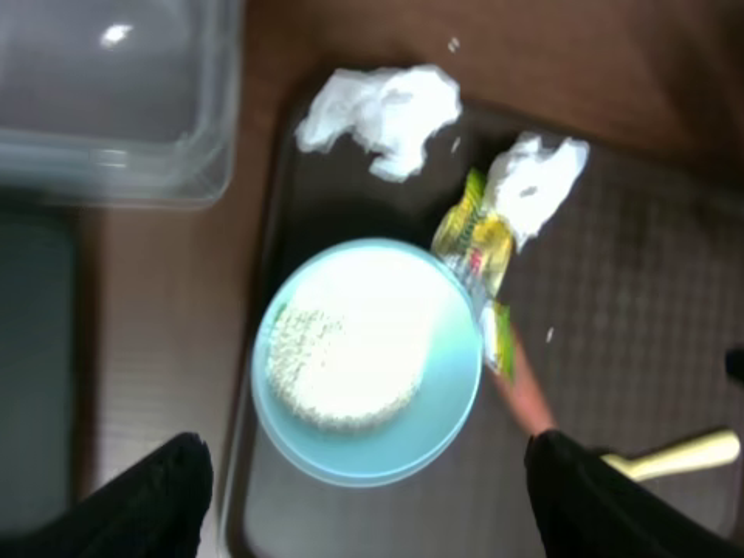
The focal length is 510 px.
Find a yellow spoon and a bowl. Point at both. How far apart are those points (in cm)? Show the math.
Yellow spoon: at (707, 451), depth ≈ 37.4 cm
Bowl: at (372, 270), depth ≈ 27.7 cm
Gap in the image plane ≈ 28.6 cm
Depth gap = 37.4 − 27.7 = 9.7 cm
Total distance = √(gap in the image plane² + depth gap²) = √(28.6² + 9.7²) = 30.2 cm
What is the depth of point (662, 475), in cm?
36.7
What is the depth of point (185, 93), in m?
0.268
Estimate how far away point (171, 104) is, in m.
0.266
